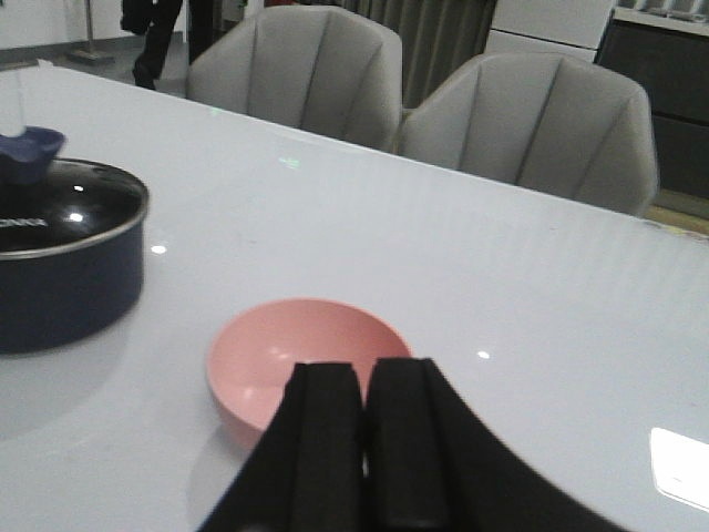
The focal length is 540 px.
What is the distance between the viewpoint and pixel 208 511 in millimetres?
309

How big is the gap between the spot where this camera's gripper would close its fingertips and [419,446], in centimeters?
3.5

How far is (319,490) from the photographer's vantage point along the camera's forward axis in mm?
73

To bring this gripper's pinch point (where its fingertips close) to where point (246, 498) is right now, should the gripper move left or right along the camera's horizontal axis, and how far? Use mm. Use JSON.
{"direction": "left", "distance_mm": 17}

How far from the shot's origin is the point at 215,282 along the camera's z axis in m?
0.508

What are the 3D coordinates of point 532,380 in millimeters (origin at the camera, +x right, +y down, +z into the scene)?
(149, 105, 451)

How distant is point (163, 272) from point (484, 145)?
2.592 ft

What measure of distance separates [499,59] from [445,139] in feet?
0.635

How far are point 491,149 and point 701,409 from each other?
747 mm

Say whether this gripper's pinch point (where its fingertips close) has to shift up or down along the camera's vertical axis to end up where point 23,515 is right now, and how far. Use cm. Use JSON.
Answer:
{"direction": "down", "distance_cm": 10.6}

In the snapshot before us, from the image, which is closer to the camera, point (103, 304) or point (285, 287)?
point (103, 304)

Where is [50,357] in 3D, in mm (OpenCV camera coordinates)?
(-215, 74, 393)

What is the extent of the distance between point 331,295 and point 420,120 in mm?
654

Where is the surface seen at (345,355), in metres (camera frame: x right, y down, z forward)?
(-0.005, 0.077, 0.410)

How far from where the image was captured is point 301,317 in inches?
15.82

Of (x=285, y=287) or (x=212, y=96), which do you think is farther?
(x=212, y=96)

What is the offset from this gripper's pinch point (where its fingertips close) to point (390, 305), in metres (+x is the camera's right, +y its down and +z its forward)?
(0.034, 0.017, 0.400)

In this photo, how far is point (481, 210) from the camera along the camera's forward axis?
75.6 centimetres

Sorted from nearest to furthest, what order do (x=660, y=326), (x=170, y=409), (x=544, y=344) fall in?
(x=170, y=409), (x=544, y=344), (x=660, y=326)

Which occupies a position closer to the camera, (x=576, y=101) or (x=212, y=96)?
(x=576, y=101)

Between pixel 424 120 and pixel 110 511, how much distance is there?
0.918 metres

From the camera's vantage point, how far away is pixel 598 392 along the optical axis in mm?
451

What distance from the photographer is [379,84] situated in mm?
1111

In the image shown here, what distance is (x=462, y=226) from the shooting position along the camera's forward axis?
0.698 metres

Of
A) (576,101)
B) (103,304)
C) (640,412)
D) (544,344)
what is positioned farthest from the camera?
(576,101)

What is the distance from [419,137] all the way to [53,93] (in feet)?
2.139

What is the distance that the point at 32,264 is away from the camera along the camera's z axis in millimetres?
347
